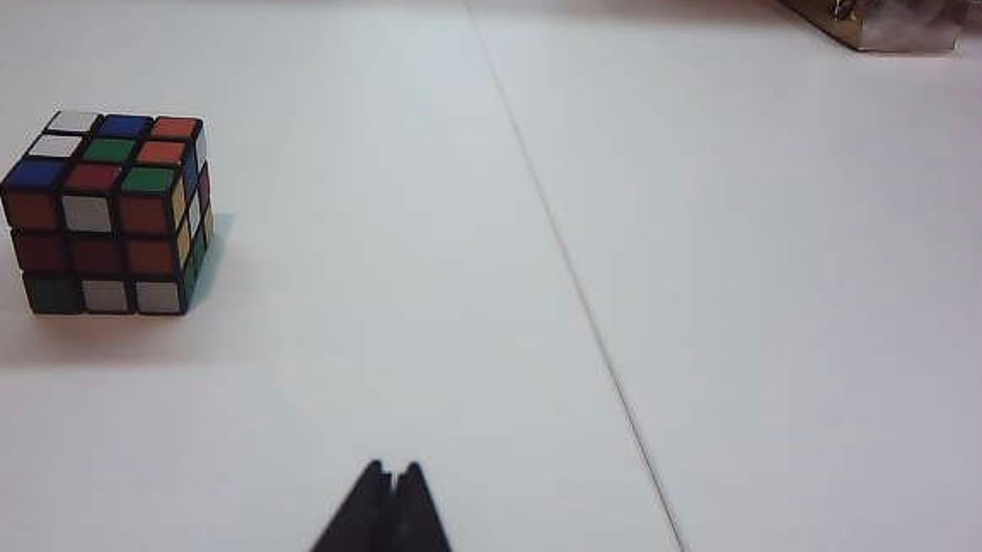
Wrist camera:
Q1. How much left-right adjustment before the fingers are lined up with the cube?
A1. 4.8 inches to the left

